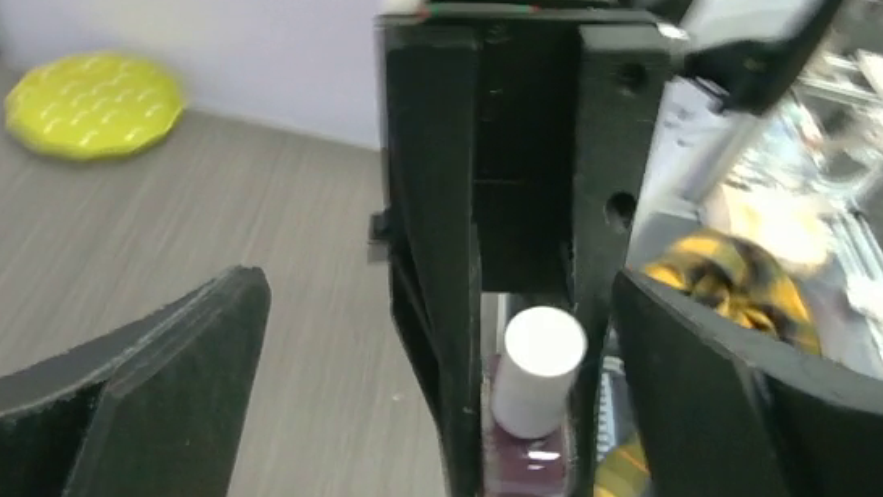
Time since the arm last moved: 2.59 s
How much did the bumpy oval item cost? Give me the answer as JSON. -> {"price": null, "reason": "The photo doesn't show what it cost, so I can't tell."}
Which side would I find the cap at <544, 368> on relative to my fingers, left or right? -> Right
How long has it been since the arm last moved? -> It has been 2.59 s.
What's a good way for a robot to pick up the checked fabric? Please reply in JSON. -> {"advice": "Pinch a raised fold, lift slowly, and check that the fabric isn't caught on the things around it."}
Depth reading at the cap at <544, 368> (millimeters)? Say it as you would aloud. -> One hundred twenty-six millimetres
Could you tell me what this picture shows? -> A black gripper is seen close up above a greyish surface, with a white cylindrical piece on something dark and glossy between its parts, a bumpy yellow-green oval item at the upper left, and a checked cloth and blurry clutter on the right.
